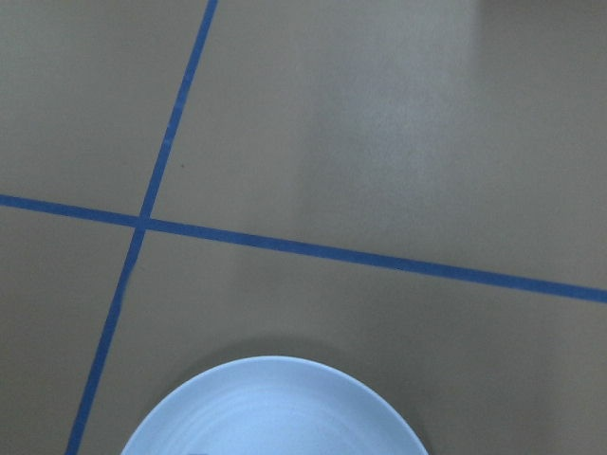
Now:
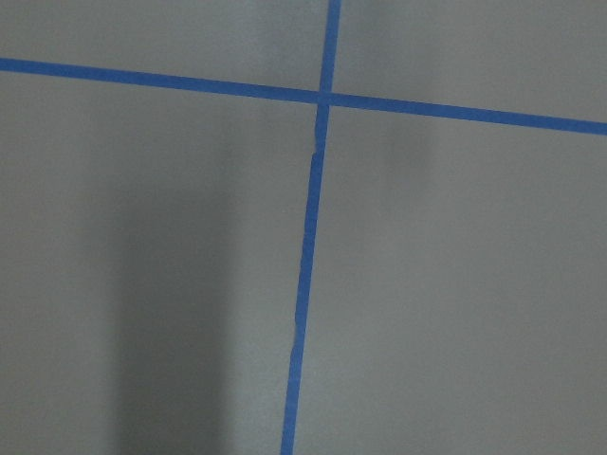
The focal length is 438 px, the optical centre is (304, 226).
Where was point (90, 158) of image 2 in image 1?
[394, 352]
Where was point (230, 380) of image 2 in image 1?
out of view
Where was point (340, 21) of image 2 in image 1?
out of view
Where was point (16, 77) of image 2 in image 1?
[324, 263]
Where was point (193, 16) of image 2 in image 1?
[502, 215]
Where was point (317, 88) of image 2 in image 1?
out of view
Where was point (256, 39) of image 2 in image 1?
[568, 239]
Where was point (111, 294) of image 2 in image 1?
out of view
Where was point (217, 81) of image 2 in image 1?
[529, 279]
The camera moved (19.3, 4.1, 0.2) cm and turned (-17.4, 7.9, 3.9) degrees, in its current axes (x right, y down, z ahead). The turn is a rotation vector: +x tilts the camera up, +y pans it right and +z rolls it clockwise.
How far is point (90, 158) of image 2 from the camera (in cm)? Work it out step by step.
In image 1: (394, 352)
Lens distortion: small
Corrected for the turn = (394, 352) rotated by (17.4, -7.9, -3.9) degrees = (333, 211)
Parallax in x = 333 - 90 = 243 px
Pixels from centre = 333 - 304 = 29 px
Depth = (focal length × move right - pixels from centre × move ahead) / parallax = (438 × 19.3 - 29 × 0.2) / 243 = (8453.4 - 5.8) / 243 = 8447.6 / 243 = 34.8 cm
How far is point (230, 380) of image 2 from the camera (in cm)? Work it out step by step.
In image 1: out of view, so can't triangulate
Estimated depth ≈ 35.6 cm
